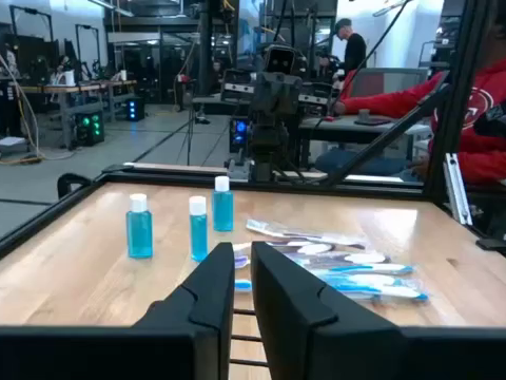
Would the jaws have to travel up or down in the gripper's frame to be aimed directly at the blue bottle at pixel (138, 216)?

down

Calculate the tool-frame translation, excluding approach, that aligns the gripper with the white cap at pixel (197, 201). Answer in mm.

left: 25 millimeters and down: 109 millimeters

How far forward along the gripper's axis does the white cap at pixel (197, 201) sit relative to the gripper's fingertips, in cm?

about 32.6 centimeters

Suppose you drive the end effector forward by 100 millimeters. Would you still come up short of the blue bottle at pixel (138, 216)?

yes

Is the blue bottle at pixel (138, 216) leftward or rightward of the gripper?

left

